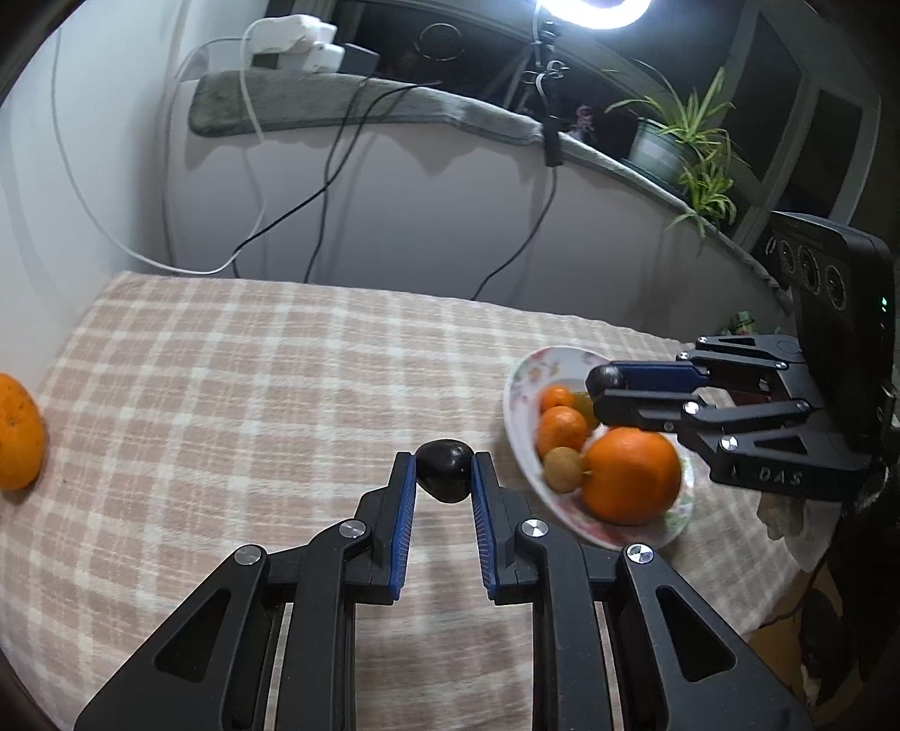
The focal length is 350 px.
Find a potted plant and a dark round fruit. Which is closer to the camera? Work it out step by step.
Potted plant: at (675, 152), depth ≈ 40.7 cm
Dark round fruit: at (445, 470), depth ≈ 11.7 cm
Depths: 11.7 < 40.7
Closer: dark round fruit
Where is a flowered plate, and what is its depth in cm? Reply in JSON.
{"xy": [521, 383], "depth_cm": 24.1}
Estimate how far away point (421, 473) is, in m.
0.12
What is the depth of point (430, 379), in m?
0.26
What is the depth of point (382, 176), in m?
0.37
